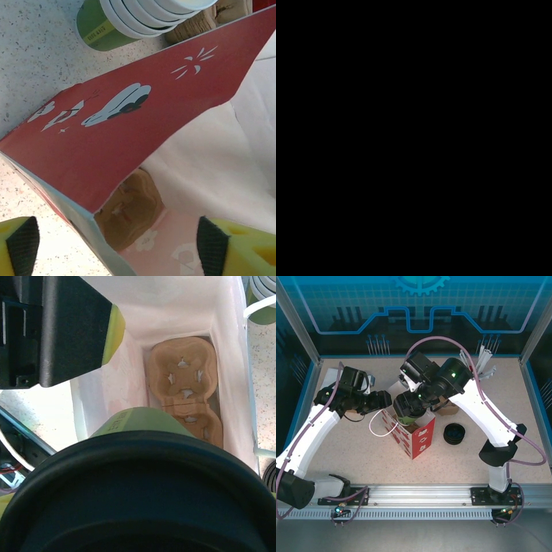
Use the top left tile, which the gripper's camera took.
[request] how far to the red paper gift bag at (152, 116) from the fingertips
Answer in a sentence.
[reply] From the fingertips, the distance to the red paper gift bag at (152, 116) comes to 1.8 inches.
